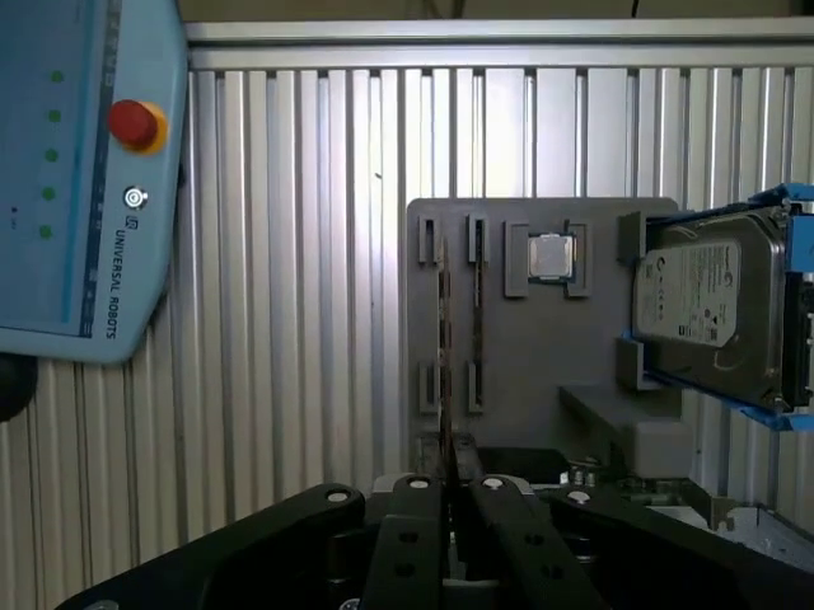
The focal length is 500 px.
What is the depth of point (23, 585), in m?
0.411
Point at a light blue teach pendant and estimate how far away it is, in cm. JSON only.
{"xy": [76, 167], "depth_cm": 35.8}
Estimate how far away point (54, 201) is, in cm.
36.1
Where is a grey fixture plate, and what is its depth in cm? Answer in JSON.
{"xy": [560, 345], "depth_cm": 38.6}
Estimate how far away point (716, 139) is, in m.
0.383
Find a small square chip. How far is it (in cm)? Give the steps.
Pixel: (550, 258)
Edge pixels: (550, 234), (550, 280)
Size in pixels = 280 − 234 = 46 px
Real size ≈ 3.4 cm
Distance from the camera = focal length × real size ÷ size in pixels = 500 × 3.4 ÷ 46 = 37.0 cm
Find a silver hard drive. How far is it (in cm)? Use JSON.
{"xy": [712, 306], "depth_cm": 28.3}
